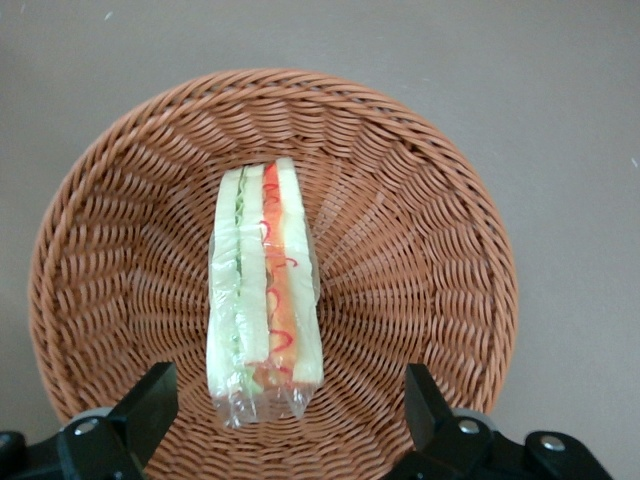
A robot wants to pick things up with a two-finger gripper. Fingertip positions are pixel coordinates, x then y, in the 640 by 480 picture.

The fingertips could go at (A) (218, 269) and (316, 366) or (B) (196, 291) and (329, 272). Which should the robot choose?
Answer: B

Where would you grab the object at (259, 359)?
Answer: [[190, 286], [334, 270]]

